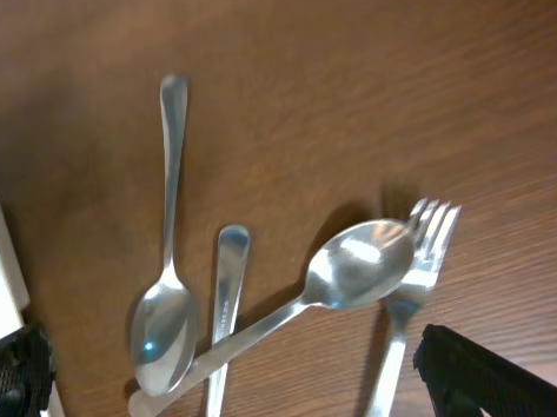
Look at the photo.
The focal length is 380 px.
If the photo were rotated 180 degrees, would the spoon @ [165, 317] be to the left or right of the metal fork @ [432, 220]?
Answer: right
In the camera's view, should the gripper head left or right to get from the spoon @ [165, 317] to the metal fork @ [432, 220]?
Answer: right
